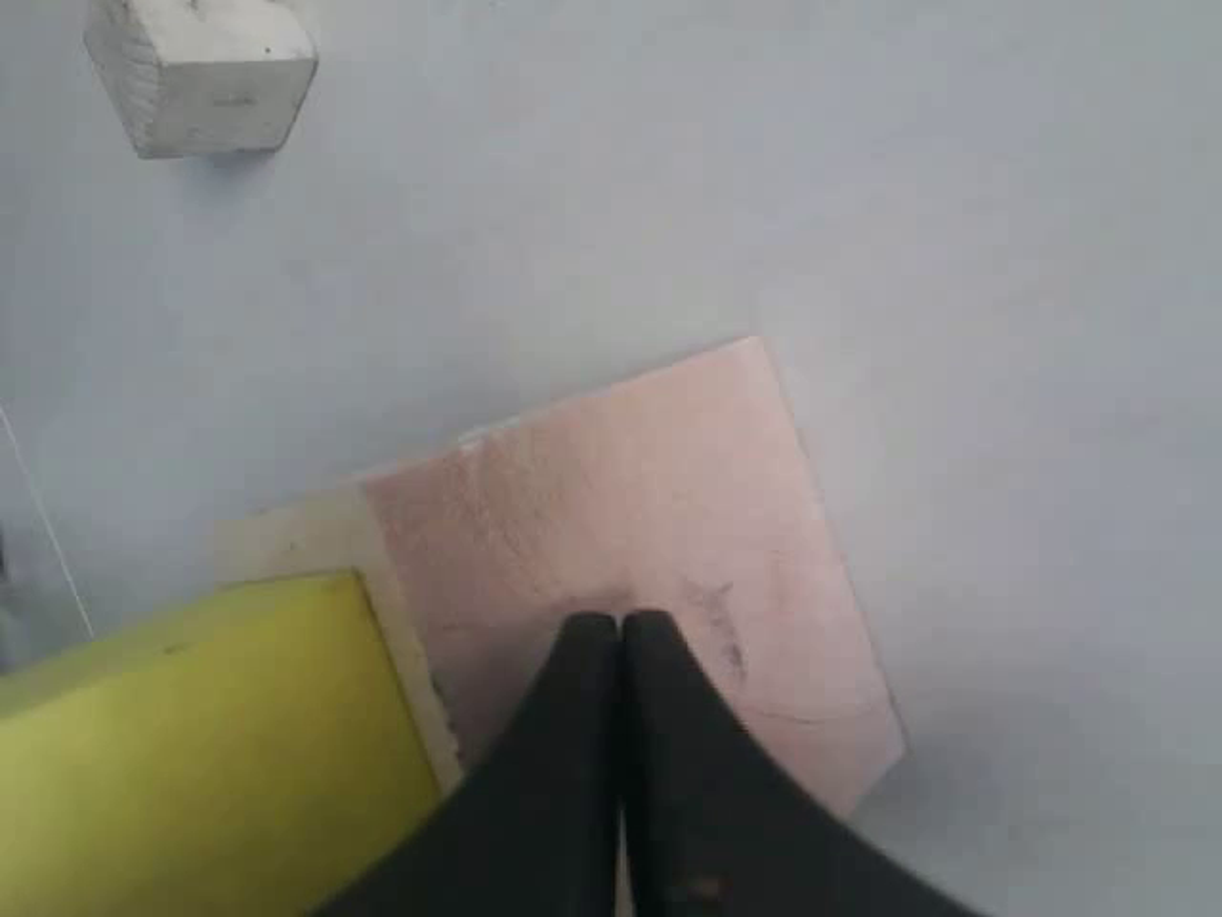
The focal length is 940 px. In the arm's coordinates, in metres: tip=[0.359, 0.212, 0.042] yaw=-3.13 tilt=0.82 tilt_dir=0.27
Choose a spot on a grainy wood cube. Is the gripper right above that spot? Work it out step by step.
Grainy wood cube: at (205, 77)
Where the gripper would land: (876, 499)
Error right in the picture ≈ -0.183 m
Error up in the picture ≈ 0.041 m
Picture right, in the arm's axes = (cos(yaw), sin(yaw)) = (cos(-3.13), sin(-3.13)) = (-1.000, -0.012)
Picture up, in the arm's axes = (-sin(yaw), cos(yaw)) = (0.012, -1.000)
Move = error right × picture right + error up × picture up = -0.183 × (-1.000, -0.012) + 0.041 × (0.012, -1.000) = (0.183, -0.039) m
New position = tip + move = (0.359, 0.212) + (0.183, -0.039) = (0.542, 0.173) m
Distance to move = √(0.183² + (-0.039)²) = 0.187 m
Lined up (within 0.02 m)? 0.187 ≥ 0.02, so no
